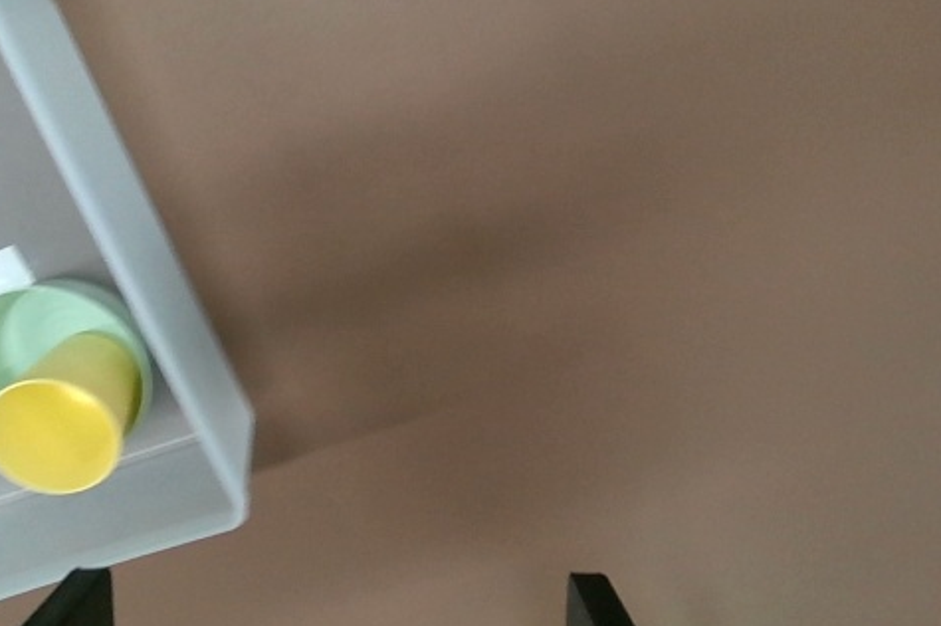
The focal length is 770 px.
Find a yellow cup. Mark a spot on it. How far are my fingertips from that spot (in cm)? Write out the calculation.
Where the fingertips would meet: pixel (344, 584), depth ≈ 16.4 cm
Yellow cup: pixel (54, 428), depth ≈ 43.8 cm
Forward = object depth - fingertip depth = 43.8 - 16.4 = 27.4 cm
Right of the fingertips ≈ -18.3 cm
Down from the fingertips ≈ 1.5 cm
Distance = sqrt(forward^2 + right^2 + down^2) = sqrt(27.4^2 + (-18.3)^2 + 1.5^2) = 33.0 cm
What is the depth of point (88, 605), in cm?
13.8
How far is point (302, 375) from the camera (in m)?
0.525
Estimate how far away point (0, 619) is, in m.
0.597
